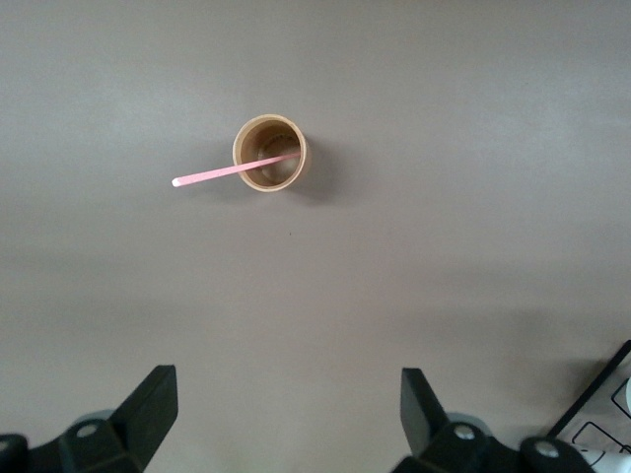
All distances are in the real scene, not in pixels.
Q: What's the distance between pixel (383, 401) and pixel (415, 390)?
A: About 50.8 cm apart.
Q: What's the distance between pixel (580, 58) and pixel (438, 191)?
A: About 24.7 cm apart.
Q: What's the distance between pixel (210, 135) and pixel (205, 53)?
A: About 10.7 cm apart.
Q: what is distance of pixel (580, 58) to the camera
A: Somewhere near 49.4 cm.
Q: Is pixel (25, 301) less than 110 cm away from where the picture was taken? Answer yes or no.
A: yes
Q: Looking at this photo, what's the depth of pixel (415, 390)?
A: 12.8 cm or so.
